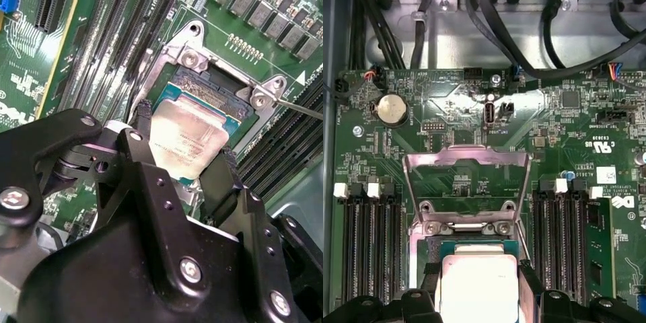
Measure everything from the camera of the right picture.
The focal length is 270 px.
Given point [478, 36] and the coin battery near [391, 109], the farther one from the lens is point [478, 36].
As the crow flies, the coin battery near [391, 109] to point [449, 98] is 0.040 m.
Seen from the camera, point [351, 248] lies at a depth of 0.167 m.
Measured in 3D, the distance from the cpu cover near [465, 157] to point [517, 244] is 0.065 m.
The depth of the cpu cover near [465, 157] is 0.180 m.
